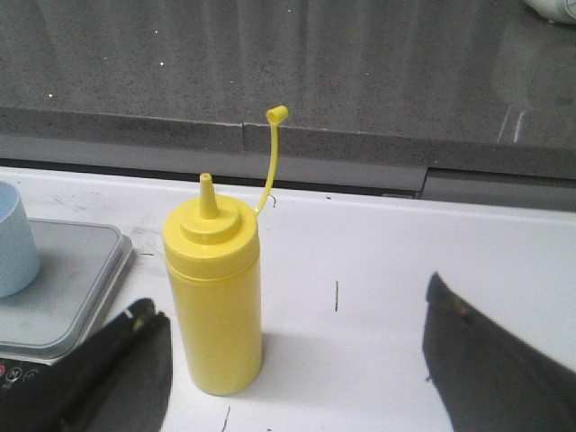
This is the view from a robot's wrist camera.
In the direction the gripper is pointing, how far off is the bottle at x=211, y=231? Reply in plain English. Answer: 14.3 cm.
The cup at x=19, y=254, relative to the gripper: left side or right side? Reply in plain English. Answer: For the cup at x=19, y=254, it's left.
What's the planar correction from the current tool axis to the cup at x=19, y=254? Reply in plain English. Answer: You'd move 22.3 cm left and 9.5 cm down.
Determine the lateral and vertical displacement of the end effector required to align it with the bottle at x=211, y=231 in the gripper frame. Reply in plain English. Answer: Shift 4.8 cm left and 3.6 cm down.
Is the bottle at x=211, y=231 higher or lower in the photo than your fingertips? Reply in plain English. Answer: The bottle at x=211, y=231 is higher in the photo.
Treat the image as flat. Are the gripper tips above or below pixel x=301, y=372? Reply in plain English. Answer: The gripper tips appear above pixel x=301, y=372 in the image.
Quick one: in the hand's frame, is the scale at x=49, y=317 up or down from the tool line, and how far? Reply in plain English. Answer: Go 14.6 cm down.
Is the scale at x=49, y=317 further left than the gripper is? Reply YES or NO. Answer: YES
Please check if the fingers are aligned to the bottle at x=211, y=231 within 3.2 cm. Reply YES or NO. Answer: NO
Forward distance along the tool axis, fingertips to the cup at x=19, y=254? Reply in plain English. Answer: Looks like 23.0 cm.
